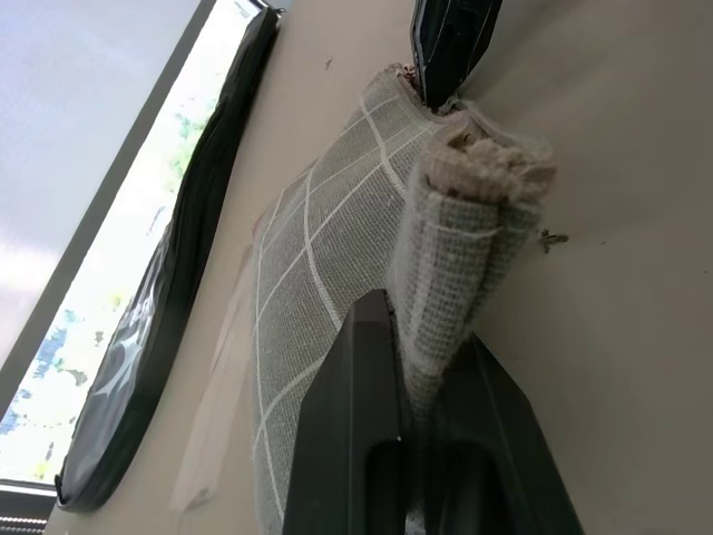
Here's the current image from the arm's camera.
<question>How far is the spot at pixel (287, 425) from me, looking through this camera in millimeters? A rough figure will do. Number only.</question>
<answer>107</answer>
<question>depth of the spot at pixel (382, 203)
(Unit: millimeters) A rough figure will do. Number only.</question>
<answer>119</answer>
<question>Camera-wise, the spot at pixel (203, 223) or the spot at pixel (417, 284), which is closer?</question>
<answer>spot at pixel (417, 284)</answer>
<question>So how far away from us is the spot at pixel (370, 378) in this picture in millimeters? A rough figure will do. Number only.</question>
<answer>63</answer>
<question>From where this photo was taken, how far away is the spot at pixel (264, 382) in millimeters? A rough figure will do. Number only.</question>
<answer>124</answer>
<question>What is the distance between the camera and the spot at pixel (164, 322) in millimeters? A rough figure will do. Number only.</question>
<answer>384</answer>
